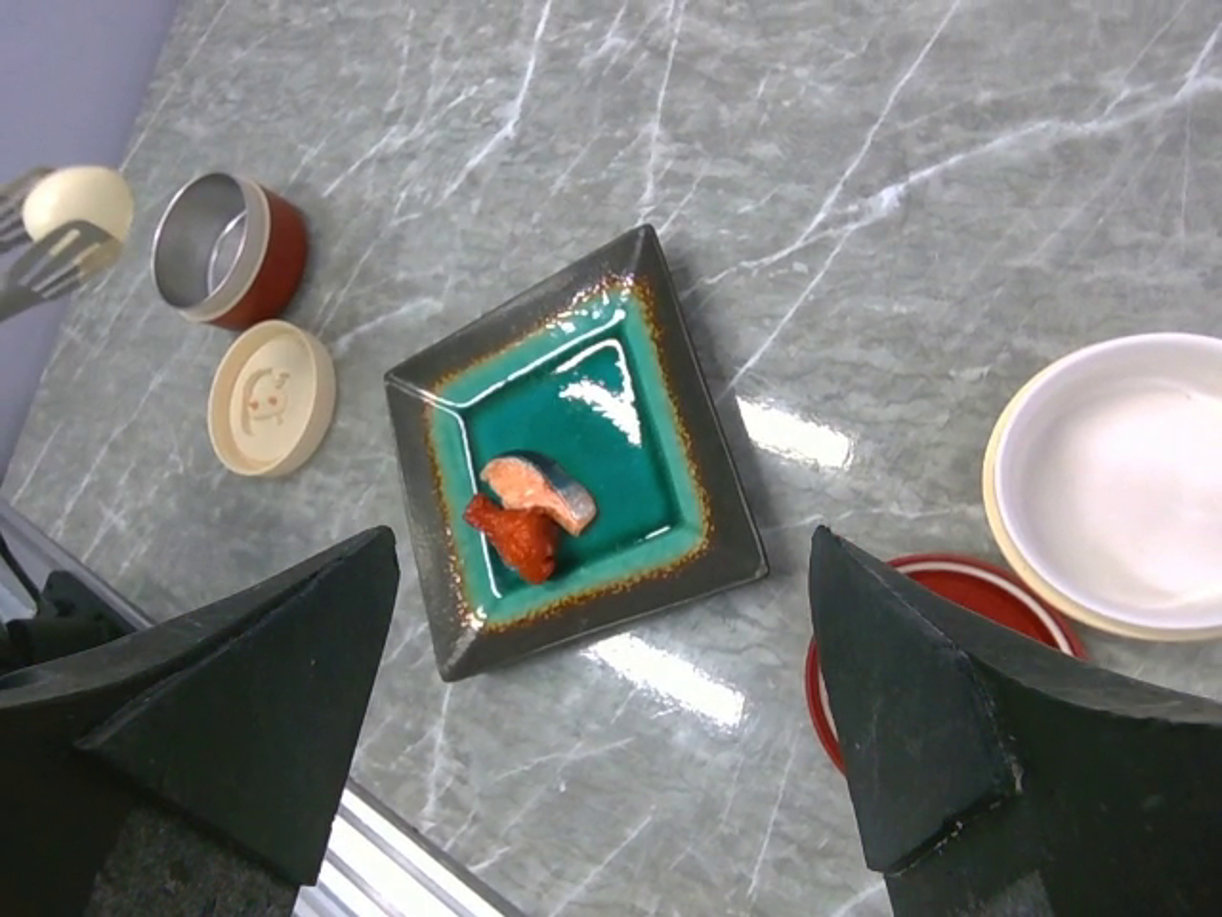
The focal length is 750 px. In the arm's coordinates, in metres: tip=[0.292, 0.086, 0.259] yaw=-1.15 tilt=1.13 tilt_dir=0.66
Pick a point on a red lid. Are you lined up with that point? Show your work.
Red lid: pixel (974, 583)
Spot straight below the gripper: (847, 584)
Offset right in the image: about 0.058 m
Offset up in the image: about -0.001 m
Image right, in the arm's axes = (cos(yaw), sin(yaw)) = (cos(-1.15), sin(-1.15)) = (0.408, -0.913)
Image up, in the arm's axes = (-sin(yaw), cos(yaw)) = (0.913, 0.408)
Move = offset right * image right + offset up * image up = 0.058 * (0.408, -0.913) + (-0.001) * (0.913, 0.408) = (0.023, -0.053) m
Target = tip + move = (0.292, 0.086) + (0.023, -0.053) = (0.315, 0.033) m
Length of the move = sqrt(0.023^2 + (-0.053)^2) = 0.058 m
Lined up (within 0.02 m)? 0.058 >= 0.02, so no
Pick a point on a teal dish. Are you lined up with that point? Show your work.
Teal dish: pixel (579, 373)
Spot straight below the gripper: (847, 584)
Offset right in the image: about -0.145 m
Offset up in the image: about 0.123 m
Image right, in the arm's axes = (cos(yaw), sin(yaw)) = (cos(-1.15), sin(-1.15)) = (0.408, -0.913)
Image up, in the arm's axes = (-sin(yaw), cos(yaw)) = (0.913, 0.408)
Move = offset right * image right + offset up * image up = -0.145 * (0.408, -0.913) + 0.123 * (0.913, 0.408) = (0.053, 0.183) m
Target = tip + move = (0.292, 0.086) + (0.053, 0.183) = (0.345, 0.269) m
Length of the move = sqrt(0.053^2 + 0.183^2) = 0.191 m
Lined up (within 0.02 m)? 0.191 >= 0.02, so no
